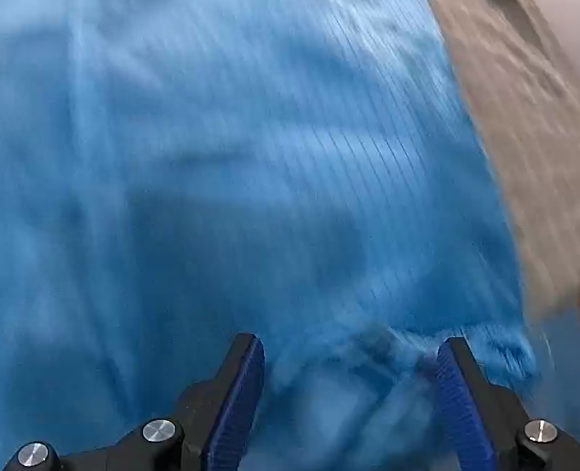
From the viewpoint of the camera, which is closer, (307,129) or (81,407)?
(81,407)

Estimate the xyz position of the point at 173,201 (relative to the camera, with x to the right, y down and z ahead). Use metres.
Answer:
(-0.035, -0.010, 0.131)

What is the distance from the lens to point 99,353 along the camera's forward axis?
110mm

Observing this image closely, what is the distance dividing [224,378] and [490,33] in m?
0.384

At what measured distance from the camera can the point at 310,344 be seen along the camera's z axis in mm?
137

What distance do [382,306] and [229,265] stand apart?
5.7 cm

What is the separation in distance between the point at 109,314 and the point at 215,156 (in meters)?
0.061

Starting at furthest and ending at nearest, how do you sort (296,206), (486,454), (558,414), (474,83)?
1. (558,414)
2. (474,83)
3. (296,206)
4. (486,454)

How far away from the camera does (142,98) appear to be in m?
0.135

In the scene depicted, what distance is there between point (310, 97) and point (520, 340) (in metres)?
0.140

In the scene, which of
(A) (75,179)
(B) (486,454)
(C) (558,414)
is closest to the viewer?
(B) (486,454)

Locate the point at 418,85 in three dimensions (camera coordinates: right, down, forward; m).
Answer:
(0.061, -0.073, 0.200)

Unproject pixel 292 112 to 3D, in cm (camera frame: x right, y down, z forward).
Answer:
(0.0, -4.6, 16.2)

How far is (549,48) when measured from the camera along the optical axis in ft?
1.617

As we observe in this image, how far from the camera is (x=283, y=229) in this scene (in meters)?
0.145

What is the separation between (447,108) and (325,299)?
126 millimetres

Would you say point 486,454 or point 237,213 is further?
point 237,213

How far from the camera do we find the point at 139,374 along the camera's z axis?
11.3 cm

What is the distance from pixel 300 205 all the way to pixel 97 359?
0.268ft

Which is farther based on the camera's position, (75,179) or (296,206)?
(296,206)

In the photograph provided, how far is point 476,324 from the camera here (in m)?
0.172

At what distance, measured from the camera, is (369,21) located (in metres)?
0.201

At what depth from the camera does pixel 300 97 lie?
0.165m
